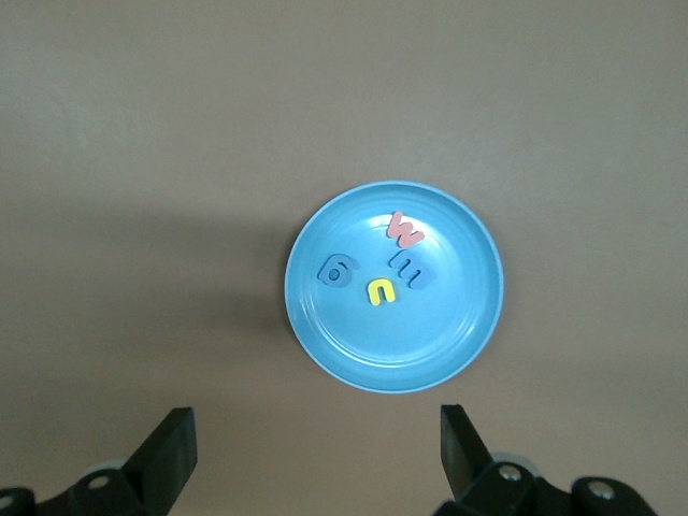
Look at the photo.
Q1. Could you tell me how far to the left or right the blue plate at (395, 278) is from the fingers (centimetres)? Answer in JSON. Count right as positive.
A1. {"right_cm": 5.9}

Q2. How much up or down, in end-effector terms, separates the jaws' aim from the blue plate (centimetres)? Answer in JSON. Count up as positive.
A2. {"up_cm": 1.5}

Q3. What is the forward (approach-axis) distance from the jaw tips to the blue plate (centimetres)? Answer in JSON.
A3. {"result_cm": 23.2}

